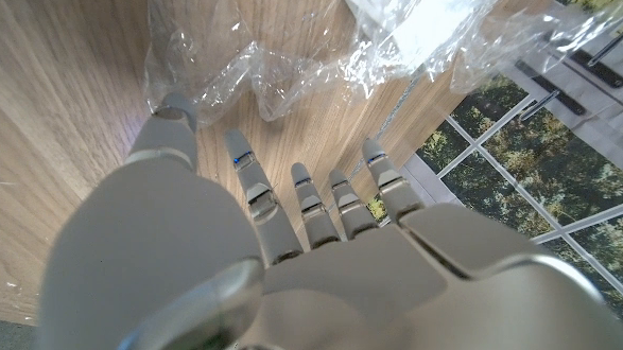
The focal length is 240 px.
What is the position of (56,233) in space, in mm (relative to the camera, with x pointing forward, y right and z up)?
(159, -188, -40)

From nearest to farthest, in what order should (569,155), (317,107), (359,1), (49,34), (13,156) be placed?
(49,34), (13,156), (359,1), (317,107), (569,155)

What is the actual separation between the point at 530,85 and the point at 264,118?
1.611ft

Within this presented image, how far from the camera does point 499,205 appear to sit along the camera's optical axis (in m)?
0.528

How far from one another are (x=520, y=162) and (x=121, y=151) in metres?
0.617

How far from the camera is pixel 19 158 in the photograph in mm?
113

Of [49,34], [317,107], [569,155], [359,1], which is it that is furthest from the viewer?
[569,155]

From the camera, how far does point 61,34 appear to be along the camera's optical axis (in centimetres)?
9.2

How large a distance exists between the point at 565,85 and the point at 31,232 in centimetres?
66.8

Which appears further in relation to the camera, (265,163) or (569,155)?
(569,155)

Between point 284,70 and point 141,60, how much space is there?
9.2 centimetres

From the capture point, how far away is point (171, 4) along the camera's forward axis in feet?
0.357

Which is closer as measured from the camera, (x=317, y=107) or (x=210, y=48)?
(x=210, y=48)

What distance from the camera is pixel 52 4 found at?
3.38 inches

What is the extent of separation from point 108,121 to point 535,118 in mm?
601

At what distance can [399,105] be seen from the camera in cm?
35.7

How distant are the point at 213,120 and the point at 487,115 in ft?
1.778

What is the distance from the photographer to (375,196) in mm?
803

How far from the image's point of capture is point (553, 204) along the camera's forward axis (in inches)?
18.00

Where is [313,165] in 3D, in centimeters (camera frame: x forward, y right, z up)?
(33.7, 0.2, 1.1)

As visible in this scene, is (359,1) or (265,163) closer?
(359,1)

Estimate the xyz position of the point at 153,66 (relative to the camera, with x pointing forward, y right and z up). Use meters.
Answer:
(0.122, -0.085, 0.053)

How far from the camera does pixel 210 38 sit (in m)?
0.130
